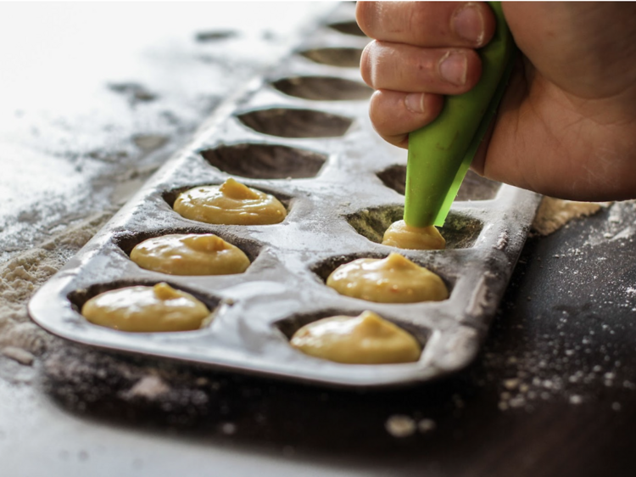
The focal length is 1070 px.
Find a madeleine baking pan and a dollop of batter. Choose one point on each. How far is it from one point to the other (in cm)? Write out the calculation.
Madeleine baking pan: at (313, 238), depth ≈ 47.4 cm
Dollop of batter: at (356, 340), depth ≈ 39.7 cm
Offset in the image plane ≈ 4.1 cm
Depth offset = 47.4 − 39.7 = 7.7 cm
Total distance = √(offset in the image plane² + depth offset²) = √(4.1² + 7.7²) = 8.7 cm
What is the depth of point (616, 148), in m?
0.452
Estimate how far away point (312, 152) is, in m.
0.581
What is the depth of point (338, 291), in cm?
43.8
